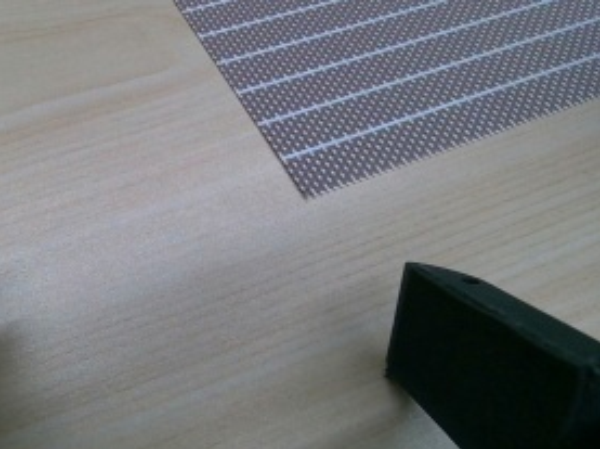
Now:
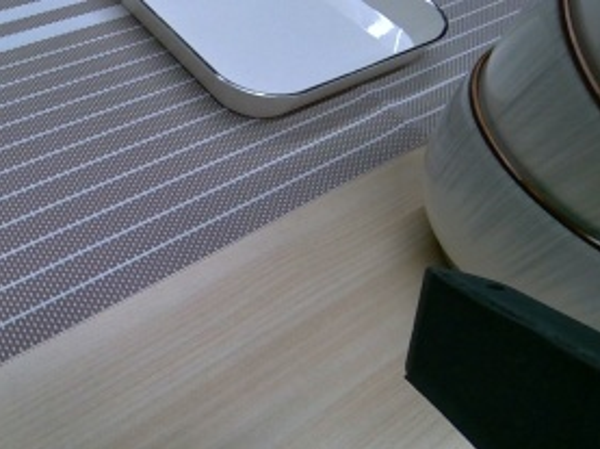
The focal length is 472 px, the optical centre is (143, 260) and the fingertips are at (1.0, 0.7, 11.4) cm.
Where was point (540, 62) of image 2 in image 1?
out of view
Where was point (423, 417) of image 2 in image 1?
out of view
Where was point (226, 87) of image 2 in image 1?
out of view
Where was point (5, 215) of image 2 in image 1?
[293, 32]
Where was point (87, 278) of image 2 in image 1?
[403, 115]
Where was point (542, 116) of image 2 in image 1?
out of view
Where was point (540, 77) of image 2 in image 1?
out of view
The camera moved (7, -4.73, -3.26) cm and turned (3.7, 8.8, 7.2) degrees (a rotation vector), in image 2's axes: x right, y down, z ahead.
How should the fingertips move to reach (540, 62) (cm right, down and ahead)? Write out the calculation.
Match in image 1: out of view, so can't triangulate
Estimated depth ≈ 12.4 cm
Right of the camera = (x - centre x) · depth / focal length = (540 - 143) · 12.4 / 472 = 10.4 cm
Down from the camera = (y - centre y) · depth / focal length = (62 - 260) · 12.4 / 472 = -5.2 cm
Offset = (right, down, depth) - fingertips = (10.4, -5.2, 12.4) - (1.0, 0.7, 11.4) = (9.4, -5.9, 1.0) cm
Would the fingertips close on that exact spot? no
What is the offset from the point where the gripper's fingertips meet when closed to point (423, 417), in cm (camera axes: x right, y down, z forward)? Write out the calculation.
Match in image 1: out of view, so can't triangulate
Estimated depth ≈ 15.8 cm
Right of the camera = (x - centre x) · depth / focal length = (423 - 143) · 15.8 / 472 = 9.4 cm
Down from the camera = (y - centre y) · depth / focal length = (417 - 260) · 15.8 / 472 = 5.3 cm
Offset = (right, down, depth) - fingertips = (9.4, 5.3, 15.8) - (1.0, 0.7, 11.4) = (8.4, 4.6, 4.4) cm
Would the fingertips close on that exact spot? no
